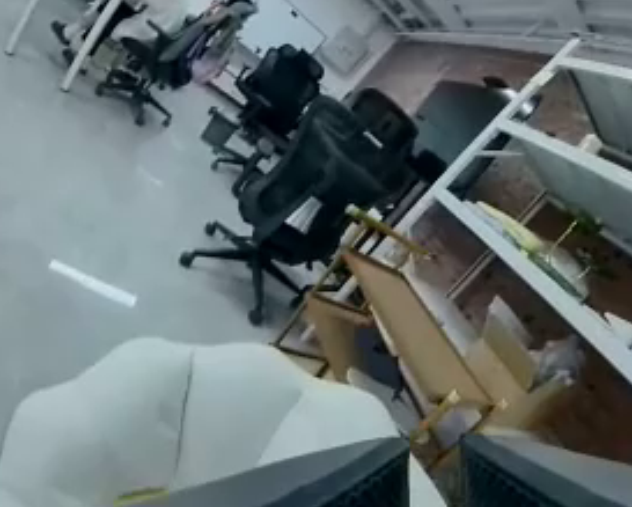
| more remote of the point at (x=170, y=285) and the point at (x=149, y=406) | The point at (x=170, y=285). |
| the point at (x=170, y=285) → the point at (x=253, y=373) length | 0.96 meters. |
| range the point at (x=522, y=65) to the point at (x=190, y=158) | 2.73 meters. |
